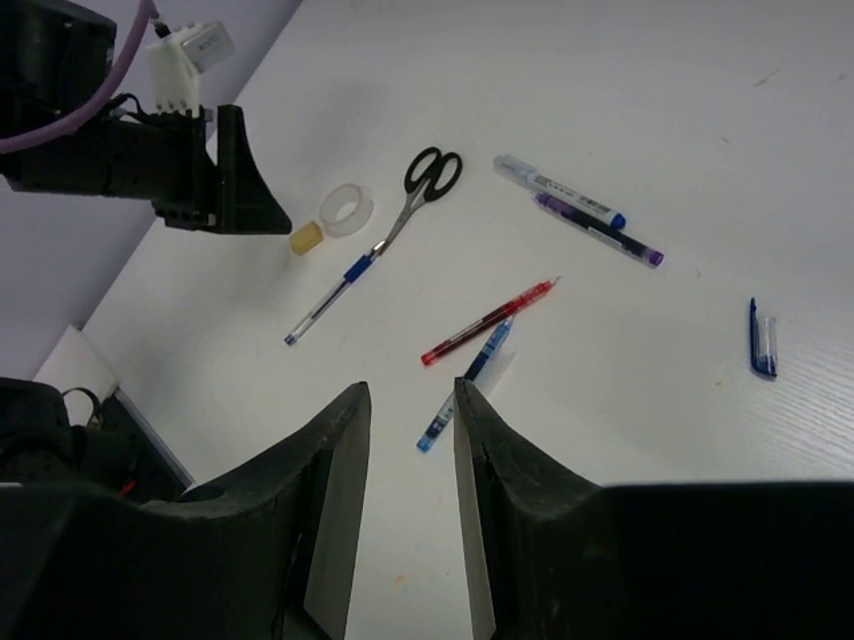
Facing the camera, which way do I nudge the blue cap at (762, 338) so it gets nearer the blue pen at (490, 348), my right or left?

right

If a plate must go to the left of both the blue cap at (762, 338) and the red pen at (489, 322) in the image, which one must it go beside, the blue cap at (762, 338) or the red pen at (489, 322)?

the red pen

